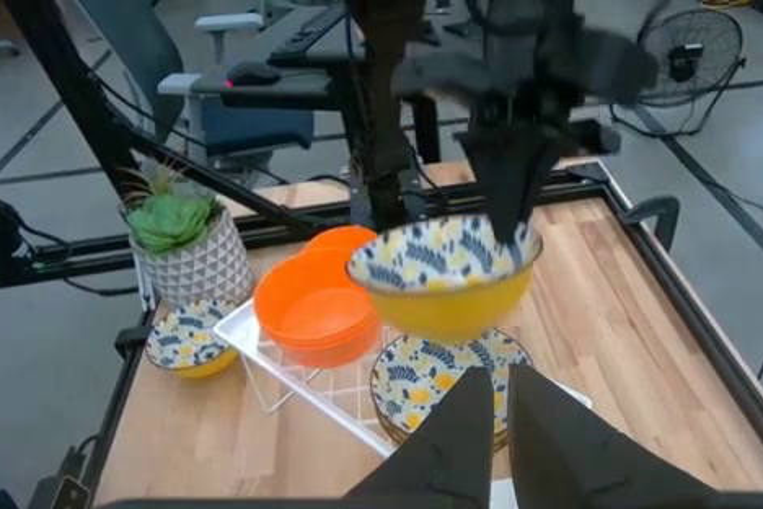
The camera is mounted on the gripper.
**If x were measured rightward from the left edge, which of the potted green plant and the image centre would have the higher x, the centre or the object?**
the centre

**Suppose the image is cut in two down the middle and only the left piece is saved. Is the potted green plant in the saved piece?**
yes

